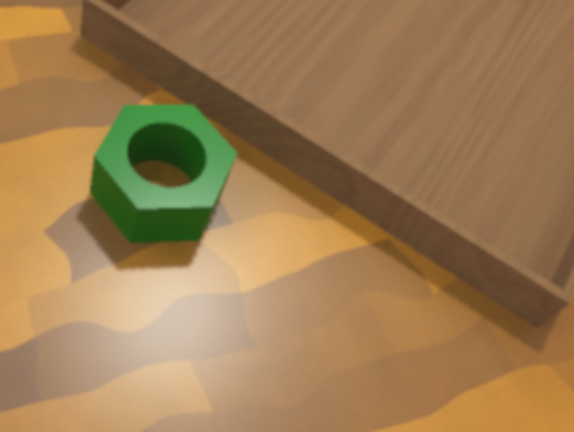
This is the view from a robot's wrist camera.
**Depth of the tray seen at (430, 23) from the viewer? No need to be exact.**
Roughly 0.33 metres.

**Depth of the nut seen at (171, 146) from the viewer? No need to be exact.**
Roughly 0.26 metres.

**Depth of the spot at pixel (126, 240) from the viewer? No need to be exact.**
Roughly 0.24 metres.

